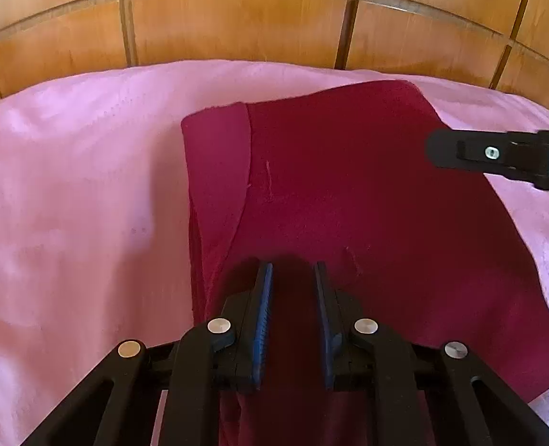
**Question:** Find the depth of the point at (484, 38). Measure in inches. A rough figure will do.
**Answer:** about 15 in

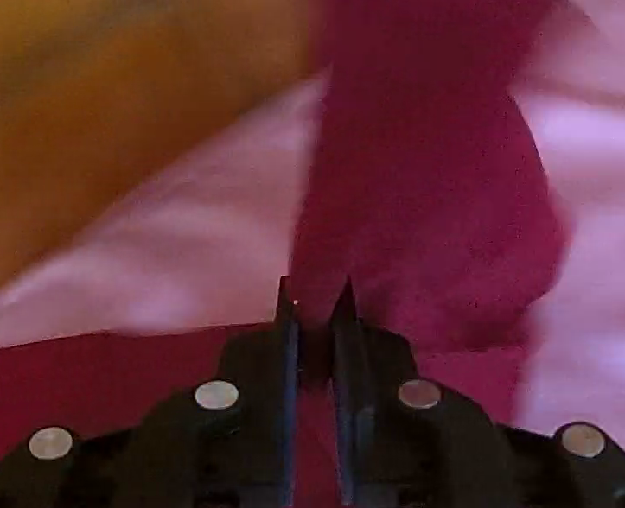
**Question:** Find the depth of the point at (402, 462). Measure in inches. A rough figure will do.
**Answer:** about 3 in

